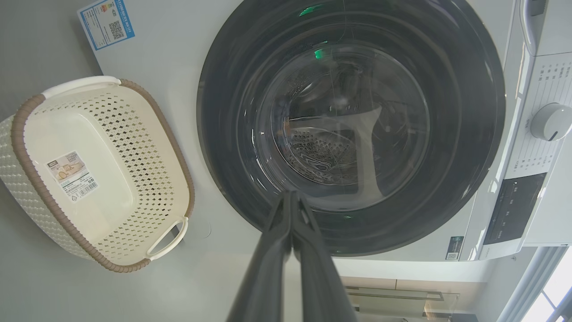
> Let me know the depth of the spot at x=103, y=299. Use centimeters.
It's roughly 40.0 cm from the lens.
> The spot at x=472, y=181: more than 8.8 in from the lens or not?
Yes.
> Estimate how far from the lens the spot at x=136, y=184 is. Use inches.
Its depth is about 18.1 in.
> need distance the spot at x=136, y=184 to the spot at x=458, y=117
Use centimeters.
~59.1 cm
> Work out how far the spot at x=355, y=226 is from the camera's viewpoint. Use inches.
Maybe 15.9 in.
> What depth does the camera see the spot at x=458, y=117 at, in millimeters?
That's 300 mm.
